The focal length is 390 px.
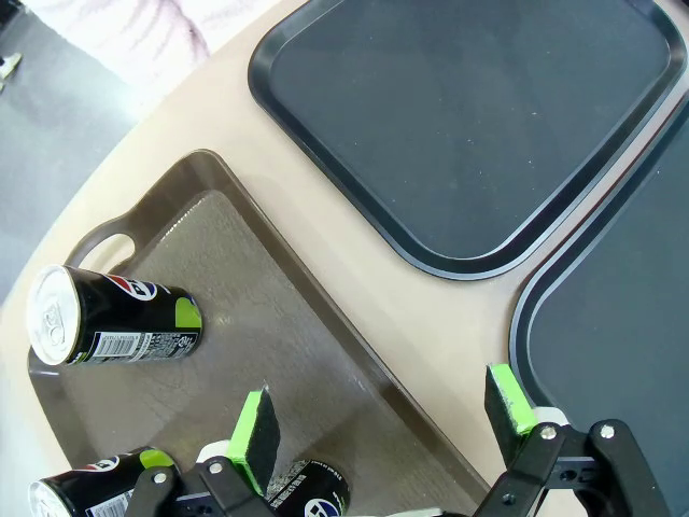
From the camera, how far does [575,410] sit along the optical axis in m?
0.21

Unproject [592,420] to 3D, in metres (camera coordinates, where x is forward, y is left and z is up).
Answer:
(0.204, -0.162, -0.102)

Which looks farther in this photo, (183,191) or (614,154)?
(183,191)

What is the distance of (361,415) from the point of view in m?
0.24

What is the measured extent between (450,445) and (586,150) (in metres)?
0.22

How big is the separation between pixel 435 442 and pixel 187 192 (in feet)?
0.82

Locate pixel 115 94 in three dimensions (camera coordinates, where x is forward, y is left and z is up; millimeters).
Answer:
(1077, 775, 575)

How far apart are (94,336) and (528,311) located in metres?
0.24

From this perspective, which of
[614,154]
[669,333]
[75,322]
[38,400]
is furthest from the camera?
[38,400]

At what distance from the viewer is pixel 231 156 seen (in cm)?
28.3

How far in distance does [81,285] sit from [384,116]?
217 mm

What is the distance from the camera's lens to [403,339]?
0.24 meters

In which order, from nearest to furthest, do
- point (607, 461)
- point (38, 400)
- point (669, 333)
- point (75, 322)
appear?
point (607, 461)
point (75, 322)
point (669, 333)
point (38, 400)

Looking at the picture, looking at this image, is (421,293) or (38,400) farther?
(38,400)

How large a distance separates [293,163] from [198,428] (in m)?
0.21

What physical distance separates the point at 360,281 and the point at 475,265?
0.242ft

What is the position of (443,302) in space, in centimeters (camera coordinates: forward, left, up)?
(23.7, -6.1, -2.4)

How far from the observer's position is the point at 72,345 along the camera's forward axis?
0.497ft

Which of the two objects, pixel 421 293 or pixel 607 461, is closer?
pixel 607 461

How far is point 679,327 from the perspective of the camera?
19.7 cm

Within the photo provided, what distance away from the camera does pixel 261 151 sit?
278 mm

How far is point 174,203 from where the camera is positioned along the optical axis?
280 mm

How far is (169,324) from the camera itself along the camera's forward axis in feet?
0.73
